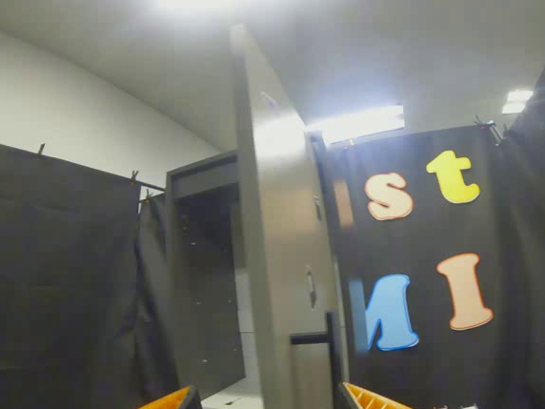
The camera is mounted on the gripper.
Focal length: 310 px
[request] Guess how far the spot at pixel (512, 109) is from the lens. In cm, please. Format: JSON
[reply] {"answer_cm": 232}
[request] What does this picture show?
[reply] It shows a grey metal door standing open in front of dark curtains with colourful letters on them, under bright ceiling lights, with two orange gripper tips at the bottom.
[request] What is the depth value of the grey cabinet seen at (204, 281)? In cm, please. Format: JSON
[reply] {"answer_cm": 72}
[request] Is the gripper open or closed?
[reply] The gripper is open, with its two orange-tipped fingers spread apart.
[request] Estimate the real-world distance between the spot at pixel (445, 151) and the grey cabinet seen at (204, 281). In cm, please. Format: JSON
[reply] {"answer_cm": 103}
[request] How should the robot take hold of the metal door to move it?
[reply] Grip or hook the dark handle and swing the door gently on its hinges.
